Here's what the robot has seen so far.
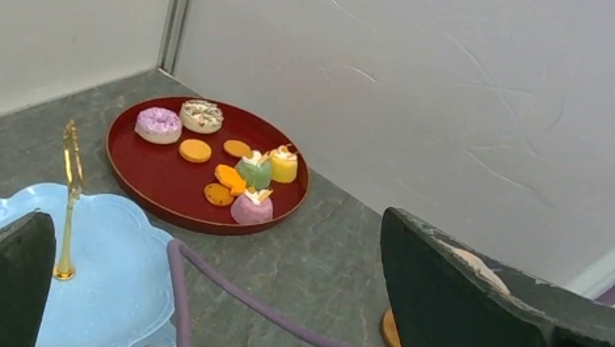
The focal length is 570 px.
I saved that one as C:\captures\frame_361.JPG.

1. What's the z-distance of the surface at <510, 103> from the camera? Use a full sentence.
Along the camera's viewing axis, the surface at <510, 103> is 76.8 centimetres out.
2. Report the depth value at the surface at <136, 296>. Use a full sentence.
From the viewpoint of this photo, the surface at <136, 296> is 36.3 centimetres away.
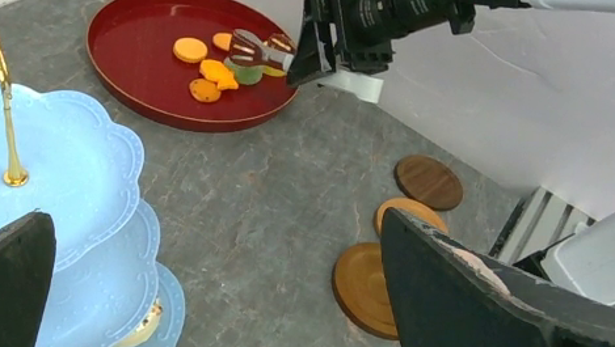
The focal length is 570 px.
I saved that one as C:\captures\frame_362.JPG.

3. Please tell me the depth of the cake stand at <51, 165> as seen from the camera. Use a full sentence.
The distance between the lens and the cake stand at <51, 165> is 33.7 centimetres.
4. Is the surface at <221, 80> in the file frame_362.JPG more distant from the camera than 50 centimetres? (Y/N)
Y
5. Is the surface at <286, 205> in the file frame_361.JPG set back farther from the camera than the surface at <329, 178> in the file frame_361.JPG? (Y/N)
N
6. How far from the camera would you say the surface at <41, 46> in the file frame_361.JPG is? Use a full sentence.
The distance between the lens and the surface at <41, 46> in the file frame_361.JPG is 78.4 centimetres.
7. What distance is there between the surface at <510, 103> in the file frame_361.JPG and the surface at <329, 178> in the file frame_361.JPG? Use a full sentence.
A straight line from the surface at <510, 103> in the file frame_361.JPG to the surface at <329, 178> in the file frame_361.JPG would be 30.6 centimetres long.
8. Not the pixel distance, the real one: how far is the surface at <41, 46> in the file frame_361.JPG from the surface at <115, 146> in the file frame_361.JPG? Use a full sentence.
Measured point to point, the surface at <41, 46> in the file frame_361.JPG and the surface at <115, 146> in the file frame_361.JPG are 18.9 centimetres apart.
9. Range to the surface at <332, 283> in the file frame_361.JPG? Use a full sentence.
From where the picture was taken, the surface at <332, 283> in the file frame_361.JPG is about 73.1 centimetres away.
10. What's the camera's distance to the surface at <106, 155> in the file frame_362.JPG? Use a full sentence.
Relative to the camera, the surface at <106, 155> in the file frame_362.JPG sits at a depth of 35.1 centimetres.
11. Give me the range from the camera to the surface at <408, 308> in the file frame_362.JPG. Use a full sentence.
Relative to the camera, the surface at <408, 308> in the file frame_362.JPG sits at a depth of 13.2 centimetres.
